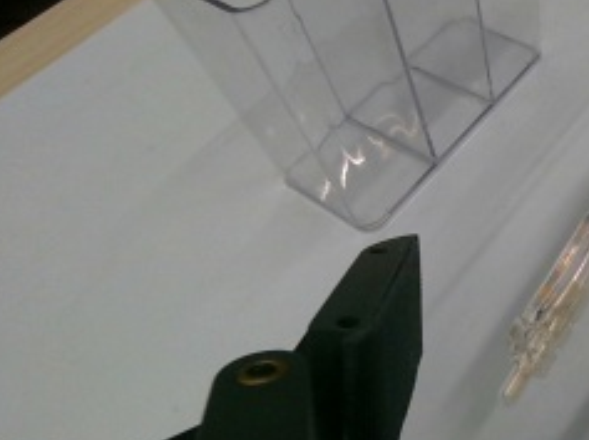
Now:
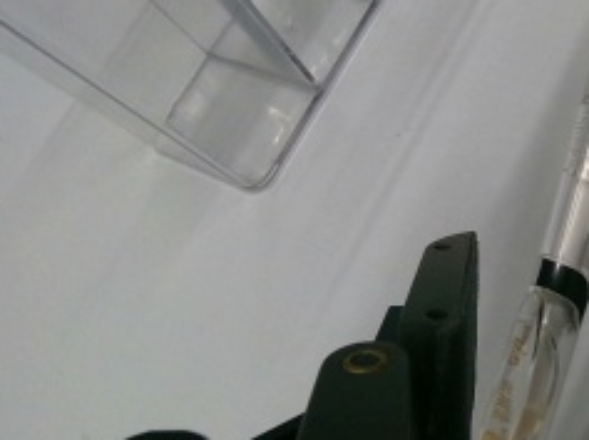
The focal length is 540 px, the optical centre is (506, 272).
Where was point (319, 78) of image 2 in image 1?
[438, 152]
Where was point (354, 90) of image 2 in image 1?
[462, 169]
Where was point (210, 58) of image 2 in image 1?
[346, 119]
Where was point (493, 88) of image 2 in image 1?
[577, 189]
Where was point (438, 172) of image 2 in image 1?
[523, 246]
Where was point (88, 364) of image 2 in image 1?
[190, 344]
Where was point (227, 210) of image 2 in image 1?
[338, 241]
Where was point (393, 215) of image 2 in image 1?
[481, 272]
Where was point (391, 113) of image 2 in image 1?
[491, 192]
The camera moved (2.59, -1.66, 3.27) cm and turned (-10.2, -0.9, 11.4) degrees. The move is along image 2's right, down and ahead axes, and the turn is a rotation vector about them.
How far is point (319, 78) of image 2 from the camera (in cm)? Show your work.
Same point in image 1: (438, 152)
Lens distortion: small
Without the rotation = (438, 152) rotated by (10.2, 0.9, -11.4) degrees = (410, 63)
Parallax in x = 410 − 319 = 91 px
Pixels from centre = 410 − 506 = -96 px
Depth = (focal length × move right − pixels from centre × move ahead) / parallax = (540 × 2.59 − (-96) × 3.27) / 91 = (1398.6 − (-313.92)) / 91 = 1712.52 / 91 = 18.8 cm
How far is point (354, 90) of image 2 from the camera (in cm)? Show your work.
Same point in image 1: (462, 169)
Lens distortion: small
Without the rotation = (462, 169) rotated by (10.2, 0.9, -11.4) degrees = (438, 76)
Parallax in x = 438 − 354 = 84 px
Pixels from centre = 438 − 506 = -68 px
Depth = (focal length × move right − pixels from centre × move ahead) / parallax = (540 × 2.59 − (-68) × 3.27) / 84 = (1398.6 − (-222.36)) / 84 = 1620.96 / 84 = 19.3 cm
